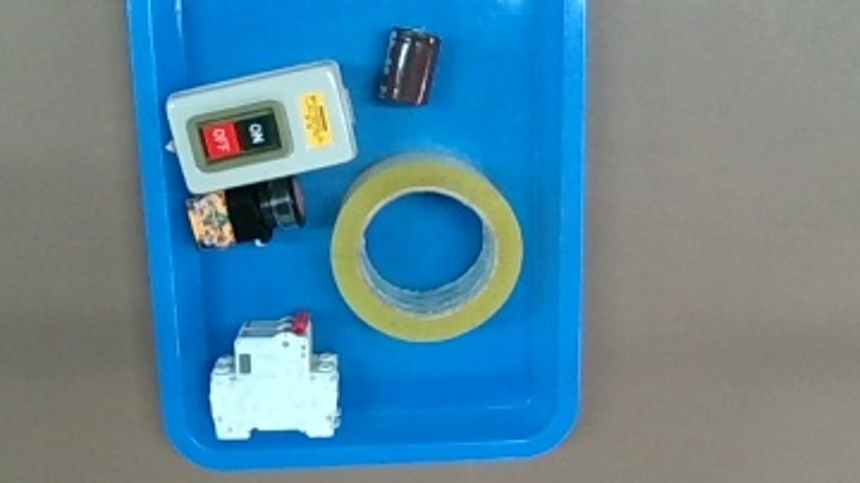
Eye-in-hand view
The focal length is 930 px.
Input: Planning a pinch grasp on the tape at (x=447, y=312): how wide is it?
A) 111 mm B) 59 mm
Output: A)
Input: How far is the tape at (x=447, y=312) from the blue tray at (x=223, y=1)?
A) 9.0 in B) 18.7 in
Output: A)
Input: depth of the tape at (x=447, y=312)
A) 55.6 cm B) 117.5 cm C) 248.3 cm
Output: A)
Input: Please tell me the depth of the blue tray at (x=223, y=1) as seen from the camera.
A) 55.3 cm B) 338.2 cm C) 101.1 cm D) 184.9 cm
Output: A)
